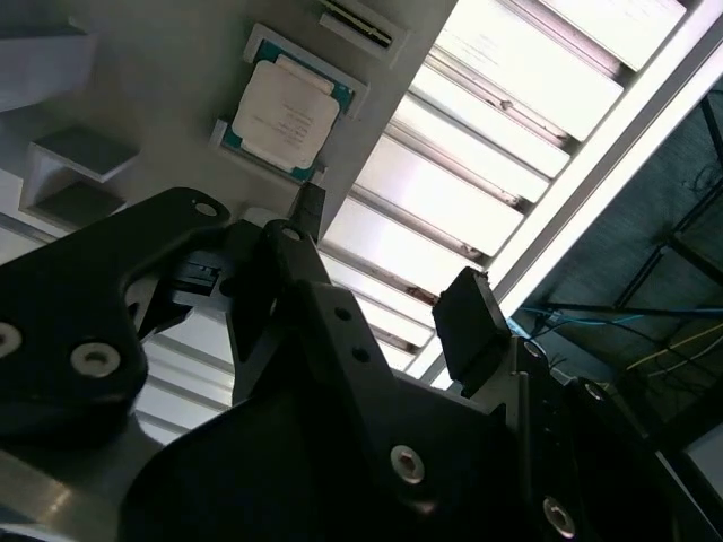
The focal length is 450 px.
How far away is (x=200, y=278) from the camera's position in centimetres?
10.1

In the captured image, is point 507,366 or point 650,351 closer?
point 507,366

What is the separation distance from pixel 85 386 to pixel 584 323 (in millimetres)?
1384

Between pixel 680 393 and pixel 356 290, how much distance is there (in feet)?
5.140

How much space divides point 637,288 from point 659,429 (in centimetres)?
38.5

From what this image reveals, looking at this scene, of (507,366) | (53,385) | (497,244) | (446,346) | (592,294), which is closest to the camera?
(53,385)

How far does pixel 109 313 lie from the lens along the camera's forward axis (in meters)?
0.067

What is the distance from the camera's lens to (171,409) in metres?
0.339

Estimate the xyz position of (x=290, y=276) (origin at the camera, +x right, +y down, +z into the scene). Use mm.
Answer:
(-15, 2, 96)

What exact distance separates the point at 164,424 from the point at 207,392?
0.172ft

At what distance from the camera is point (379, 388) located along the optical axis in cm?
7.3

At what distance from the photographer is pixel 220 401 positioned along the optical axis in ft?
1.093

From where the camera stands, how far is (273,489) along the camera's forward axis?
61 millimetres

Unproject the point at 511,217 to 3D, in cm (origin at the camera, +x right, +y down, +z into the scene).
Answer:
(8.8, -3.0, 25.9)

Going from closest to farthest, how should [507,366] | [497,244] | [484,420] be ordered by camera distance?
[484,420]
[507,366]
[497,244]

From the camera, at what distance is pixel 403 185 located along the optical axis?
0.250 meters

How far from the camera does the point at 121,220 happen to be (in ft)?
0.289

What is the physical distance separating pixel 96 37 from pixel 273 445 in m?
0.228

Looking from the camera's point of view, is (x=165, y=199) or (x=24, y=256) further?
(x=165, y=199)

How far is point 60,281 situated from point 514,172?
0.229 metres

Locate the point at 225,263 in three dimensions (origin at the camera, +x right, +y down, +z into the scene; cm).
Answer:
(-3.1, -0.1, 10.3)

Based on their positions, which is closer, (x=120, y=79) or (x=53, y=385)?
(x=53, y=385)

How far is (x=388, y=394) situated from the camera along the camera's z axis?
2.86 inches
